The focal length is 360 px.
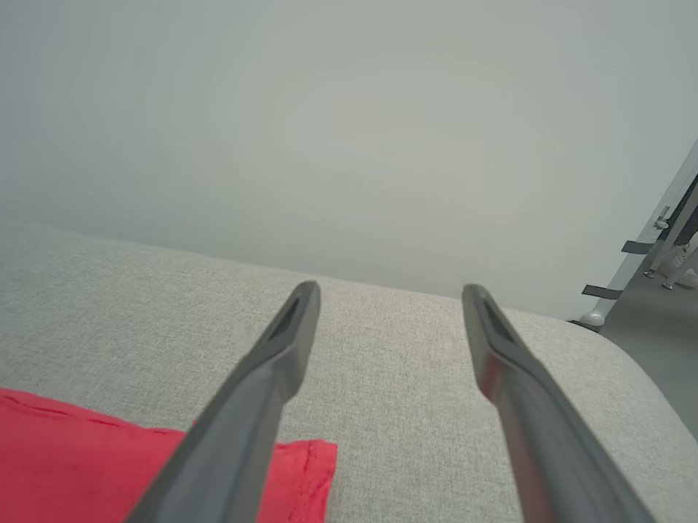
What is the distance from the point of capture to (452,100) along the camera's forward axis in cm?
46.5

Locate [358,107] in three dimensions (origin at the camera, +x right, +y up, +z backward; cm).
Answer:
(1.4, 21.2, -48.9)

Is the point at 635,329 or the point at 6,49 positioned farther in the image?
the point at 635,329

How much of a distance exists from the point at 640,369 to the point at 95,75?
2.582ft

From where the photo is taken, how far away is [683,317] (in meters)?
1.097

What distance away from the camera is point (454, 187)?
525 millimetres

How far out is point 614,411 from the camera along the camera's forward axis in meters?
0.275

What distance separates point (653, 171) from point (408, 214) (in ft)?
1.160

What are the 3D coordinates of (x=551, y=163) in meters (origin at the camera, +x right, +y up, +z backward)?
(0.287, 0.140, -0.483)

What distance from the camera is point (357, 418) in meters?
0.239

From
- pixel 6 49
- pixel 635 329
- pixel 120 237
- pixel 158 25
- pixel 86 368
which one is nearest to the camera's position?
pixel 86 368

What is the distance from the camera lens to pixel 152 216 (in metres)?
0.643

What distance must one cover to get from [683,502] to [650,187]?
1.404 ft

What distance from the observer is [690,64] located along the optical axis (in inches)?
15.34

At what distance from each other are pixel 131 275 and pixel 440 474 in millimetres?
310

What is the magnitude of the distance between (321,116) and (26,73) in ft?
1.493

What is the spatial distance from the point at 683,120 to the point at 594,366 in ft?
1.205

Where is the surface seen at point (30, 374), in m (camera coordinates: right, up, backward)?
(-0.203, -0.072, -0.236)

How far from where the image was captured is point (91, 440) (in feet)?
0.661

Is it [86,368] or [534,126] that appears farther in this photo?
[534,126]

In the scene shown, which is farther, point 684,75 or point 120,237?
point 120,237

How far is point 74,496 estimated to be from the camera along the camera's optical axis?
0.581ft

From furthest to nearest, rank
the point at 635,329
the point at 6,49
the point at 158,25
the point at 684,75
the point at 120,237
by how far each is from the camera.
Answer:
1. the point at 635,329
2. the point at 120,237
3. the point at 6,49
4. the point at 158,25
5. the point at 684,75
